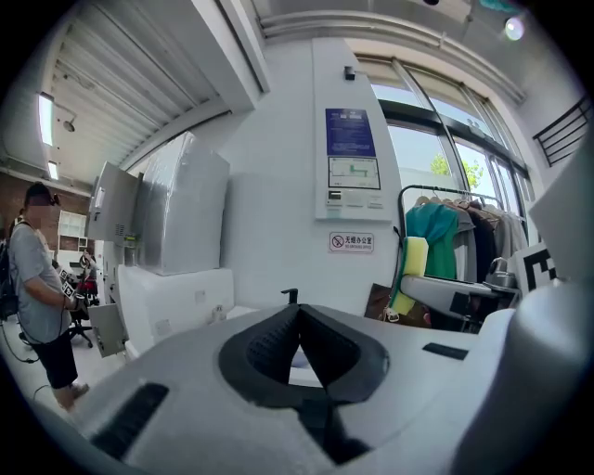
Is the scrubber seen at column 412, row 265 nearer the camera than the tap seen at column 292, row 297, or is it the reverse?
Options: the scrubber | the tap
the scrubber
Is the point at column 321, row 194 nearer the camera than the point at column 187, row 321, or is it the reverse?
Options: the point at column 321, row 194 | the point at column 187, row 321
the point at column 187, row 321
Is the point at column 265, row 174 nearer the camera than the point at column 315, row 216, or is it the reverse?
Options: the point at column 265, row 174 | the point at column 315, row 216
the point at column 315, row 216
Is the point at column 194, row 143 nearer the camera than the point at column 256, row 224, or is it the reverse?
Options: the point at column 194, row 143 | the point at column 256, row 224
the point at column 194, row 143
From the camera, how far is the point at column 284, row 147?
Options: 56.3 inches | 34.4 inches | 92.4 inches
34.4 inches
For the log: distance between the scrubber seen at column 412, row 265 and the point at column 284, row 147?
Options: 85.6 inches | 58.5 inches | 27.3 inches | 40.0 inches
40.0 inches
What's the straight distance from the tap seen at column 292, row 297 over to the point at column 315, row 216?
Options: 28.8 inches | 17.0 inches
17.0 inches
